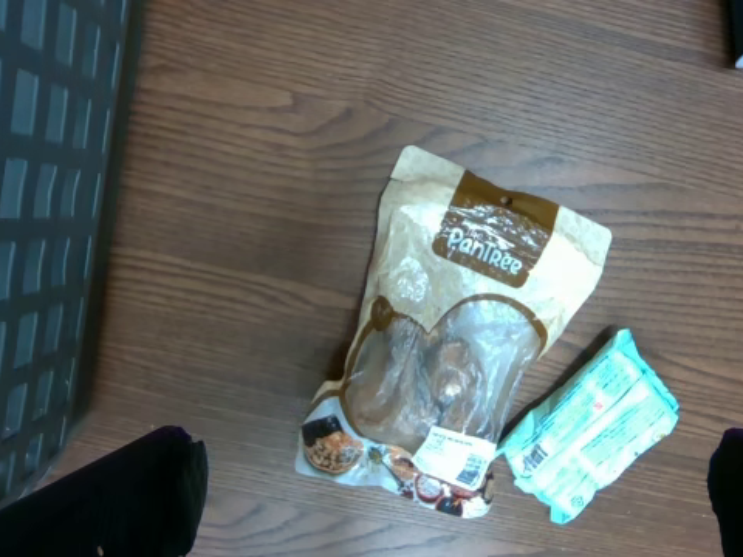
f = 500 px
[request] Left or right: which lateral move takes the gripper away from the brown snack pouch?
[reply] Left
[request] Looking at this image, would you say the gripper sits to the right of the teal packet?
[reply] No
